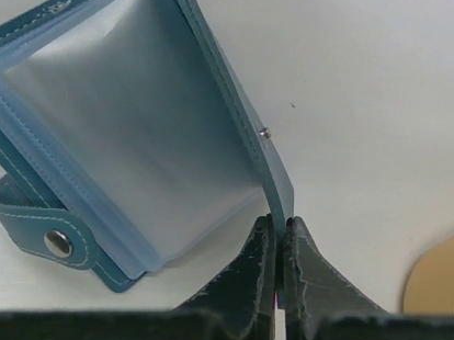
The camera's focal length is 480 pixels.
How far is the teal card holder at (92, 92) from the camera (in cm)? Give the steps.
Real span ≈ 9.2 cm
Opposite edges: (45, 2), (174, 258)
Apparent span = √((174 − 45)² + (258 − 2)²) = 287 px
Depth = focal length × real span / apparent span = 480 × 9.2 / 287 = 15.4 cm
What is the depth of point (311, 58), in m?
0.25
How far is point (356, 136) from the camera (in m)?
0.25
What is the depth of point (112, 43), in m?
0.15
